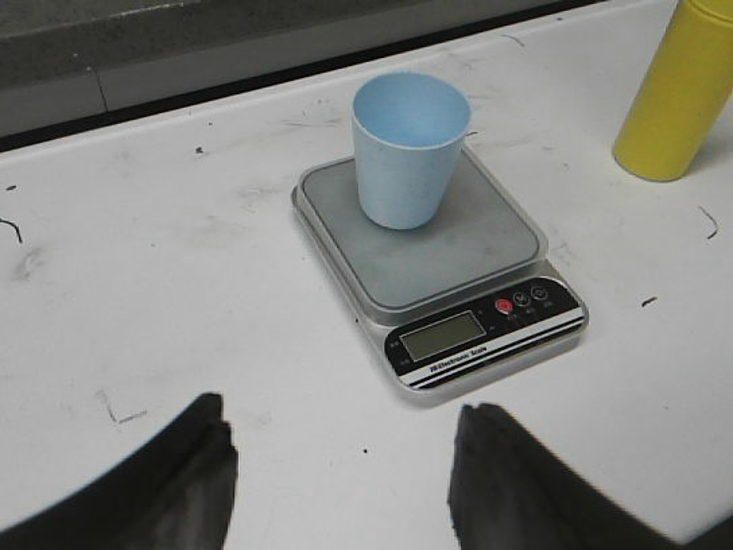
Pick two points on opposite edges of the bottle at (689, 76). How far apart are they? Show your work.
Actual size ≈ 6.2 cm
Endpoints: (655, 56), (726, 98)
Size in pixels = √((726 - 655)² + (98 - 56)²) = 82 px
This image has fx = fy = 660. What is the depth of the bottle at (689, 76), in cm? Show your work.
Depth = focal length × actual size / size in pixels = 660 × 6.2 / 82 = 49.9 cm
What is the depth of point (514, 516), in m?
0.09
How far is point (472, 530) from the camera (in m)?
0.11
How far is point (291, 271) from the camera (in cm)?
48.3
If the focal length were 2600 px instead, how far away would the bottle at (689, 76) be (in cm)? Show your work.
Depth = focal length × actual size / size in pixels = 2600 × 6.2 / 82 = 196.6 cm
